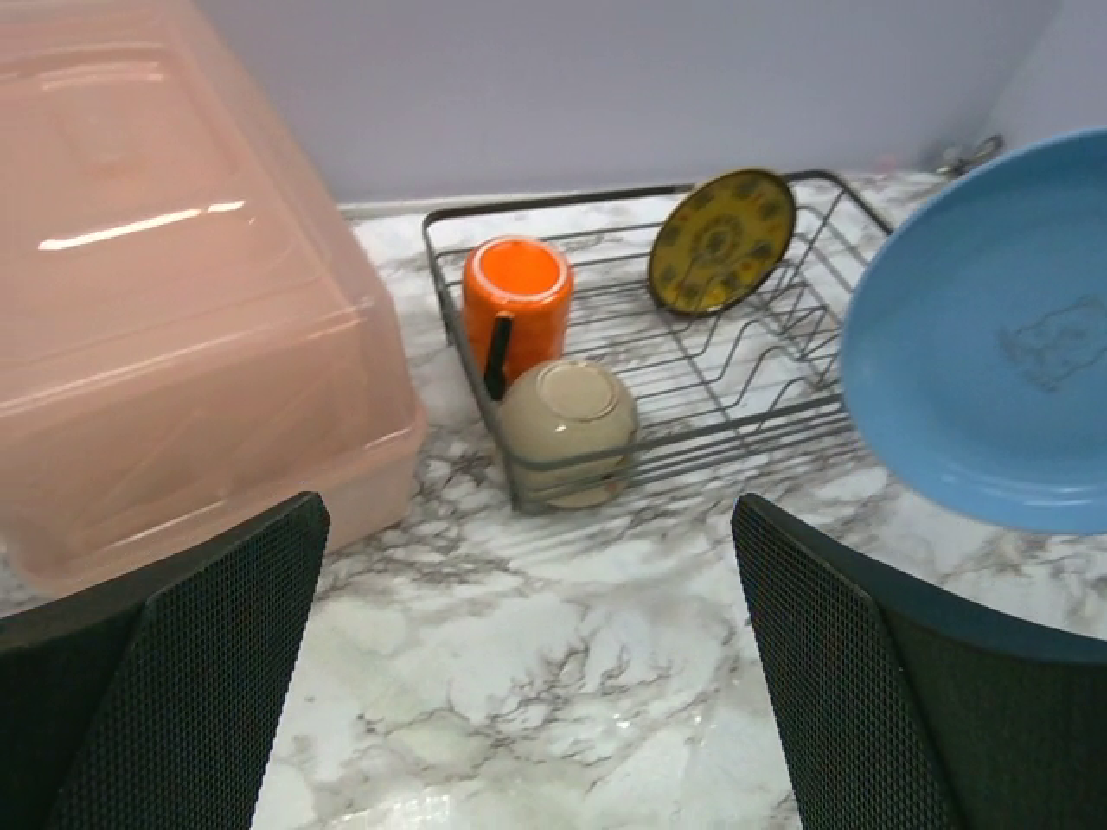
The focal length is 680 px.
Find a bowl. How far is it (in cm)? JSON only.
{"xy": [566, 407], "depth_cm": 45.6}
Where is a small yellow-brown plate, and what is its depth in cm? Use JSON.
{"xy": [723, 237], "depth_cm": 61.2}
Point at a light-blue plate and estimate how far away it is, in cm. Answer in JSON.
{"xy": [974, 338], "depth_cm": 33.0}
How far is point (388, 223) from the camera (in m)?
0.692
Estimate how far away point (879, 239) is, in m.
0.785
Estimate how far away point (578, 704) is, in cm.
42.2
